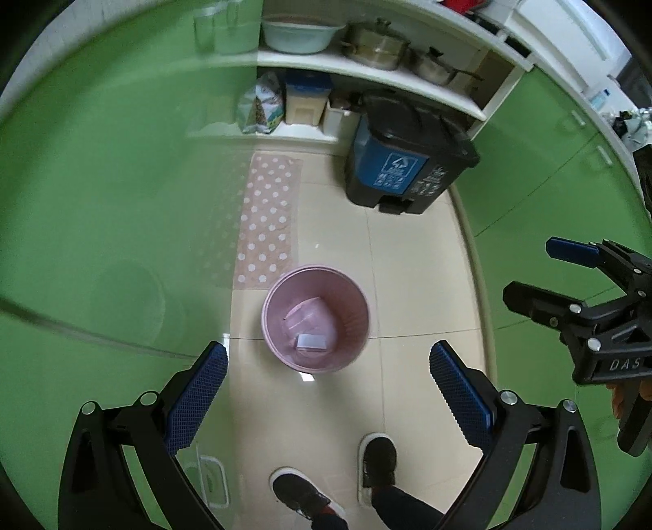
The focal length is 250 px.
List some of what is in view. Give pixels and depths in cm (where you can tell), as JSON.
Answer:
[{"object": "polka-dot mat", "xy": [269, 212], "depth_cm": 85.6}, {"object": "pink round wastebasket", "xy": [281, 351]}]

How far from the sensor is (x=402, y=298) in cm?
84.5

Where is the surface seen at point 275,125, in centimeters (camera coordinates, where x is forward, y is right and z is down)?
(86.4, -21.5, -60.9)

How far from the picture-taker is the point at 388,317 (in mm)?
809

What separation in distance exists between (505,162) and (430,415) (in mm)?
965

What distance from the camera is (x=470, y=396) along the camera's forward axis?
69 mm

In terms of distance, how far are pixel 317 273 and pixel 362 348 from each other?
174 mm

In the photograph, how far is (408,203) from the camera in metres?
0.922

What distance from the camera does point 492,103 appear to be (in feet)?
2.240

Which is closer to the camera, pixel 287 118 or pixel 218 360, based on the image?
pixel 218 360

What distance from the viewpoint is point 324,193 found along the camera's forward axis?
933 millimetres

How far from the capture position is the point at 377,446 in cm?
62.0

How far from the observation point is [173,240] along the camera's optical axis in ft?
0.833

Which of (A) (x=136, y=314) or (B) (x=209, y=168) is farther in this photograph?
(B) (x=209, y=168)

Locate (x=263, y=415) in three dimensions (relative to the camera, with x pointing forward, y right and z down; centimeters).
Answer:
(62.6, -18.7, 40.0)

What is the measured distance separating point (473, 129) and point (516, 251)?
0.572 meters

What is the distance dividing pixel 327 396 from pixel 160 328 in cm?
57.8

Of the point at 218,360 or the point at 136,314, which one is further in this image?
the point at 136,314
